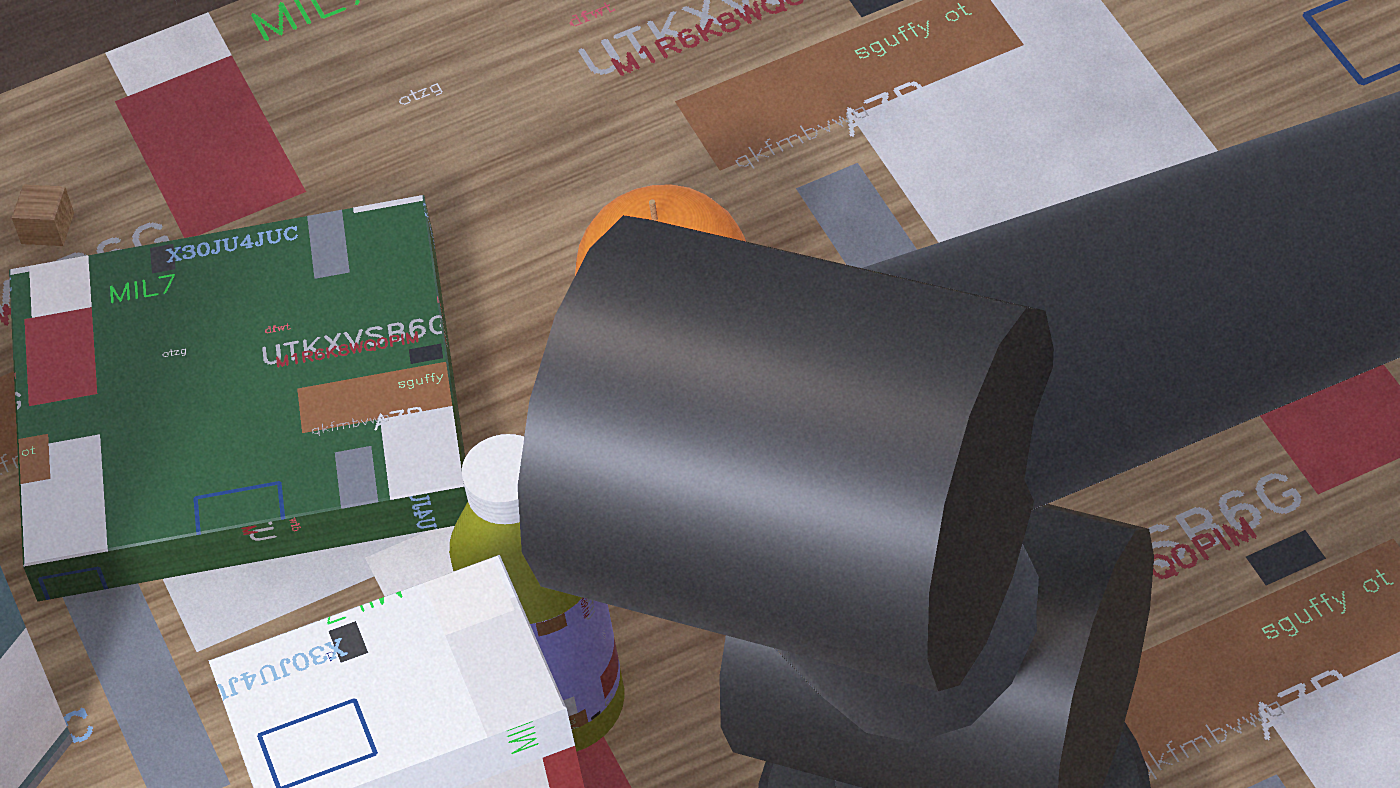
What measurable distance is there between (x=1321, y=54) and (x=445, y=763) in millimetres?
578

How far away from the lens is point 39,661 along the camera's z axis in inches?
54.91

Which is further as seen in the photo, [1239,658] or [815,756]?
[1239,658]

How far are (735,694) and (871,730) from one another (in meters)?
0.050

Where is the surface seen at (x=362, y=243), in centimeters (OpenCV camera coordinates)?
(-14.0, -6.2, 154.9)

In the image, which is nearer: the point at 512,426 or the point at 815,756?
the point at 815,756

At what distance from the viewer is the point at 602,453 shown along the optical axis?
99.9cm

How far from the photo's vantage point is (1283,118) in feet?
5.171

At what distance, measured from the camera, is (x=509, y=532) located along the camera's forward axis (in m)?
1.321

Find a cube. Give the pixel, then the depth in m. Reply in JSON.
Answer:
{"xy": [43, 215], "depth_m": 1.585}

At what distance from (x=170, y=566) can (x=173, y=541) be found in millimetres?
16

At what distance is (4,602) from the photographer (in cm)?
135.9

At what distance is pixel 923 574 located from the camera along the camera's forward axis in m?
0.975

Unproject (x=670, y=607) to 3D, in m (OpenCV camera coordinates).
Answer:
(-0.008, 0.058, 1.025)

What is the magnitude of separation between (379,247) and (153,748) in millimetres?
239

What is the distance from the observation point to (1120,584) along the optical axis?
4.036ft

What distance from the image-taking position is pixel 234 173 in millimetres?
1615
